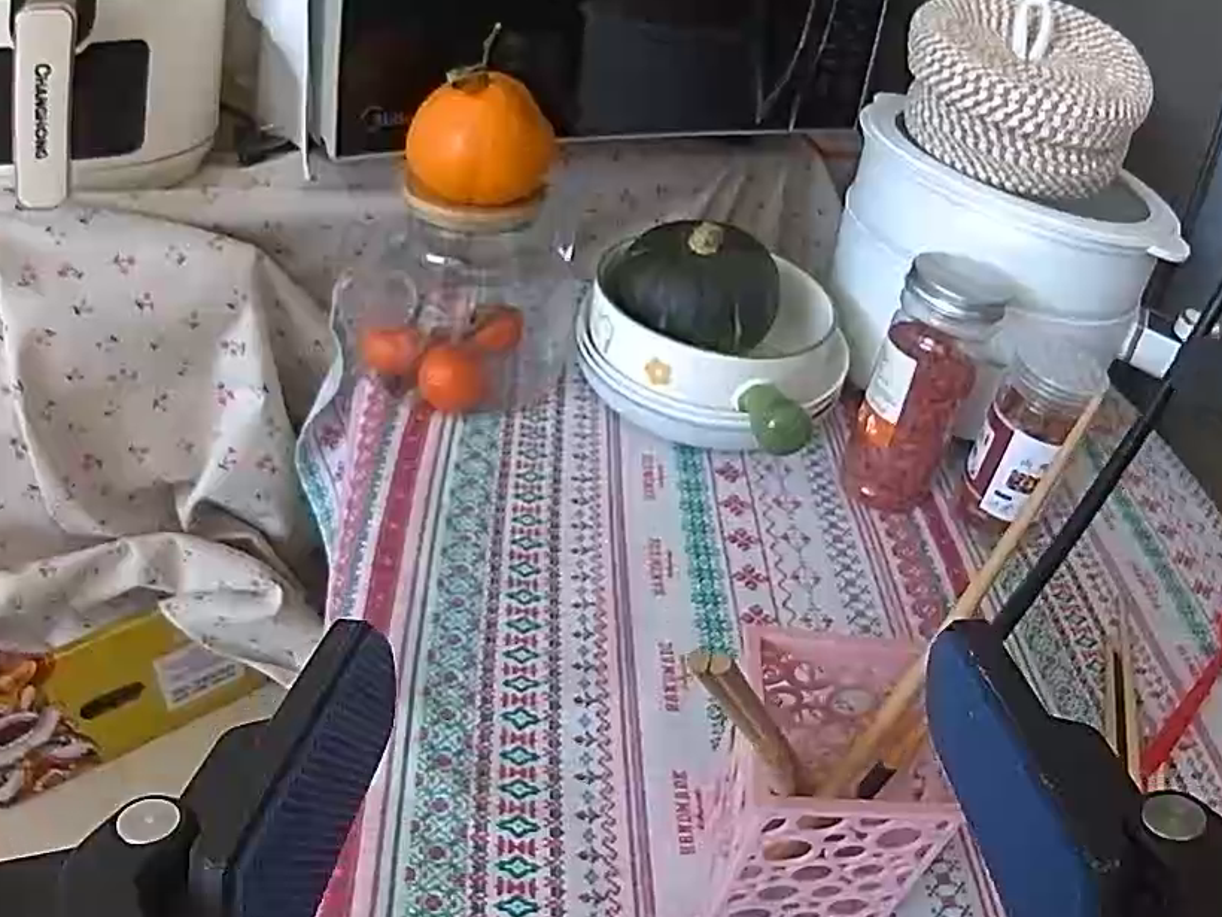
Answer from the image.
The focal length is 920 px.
[request] Does sliding the pink openwork holder near 827,820 across to the white pot near 991,242 bring it closer to the camera or take it farther from the camera? Answer in JSON.
[reply] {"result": "farther"}
[request] To bring the green squash to the white pot near 991,242, should the robot move it toward the left or the right side of the image? Answer in JSON.
[reply] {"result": "right"}
[request] is the pink openwork holder near 827,820 down or up from the green squash in the photo? one word answer
Answer in JSON.
[reply] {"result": "down"}
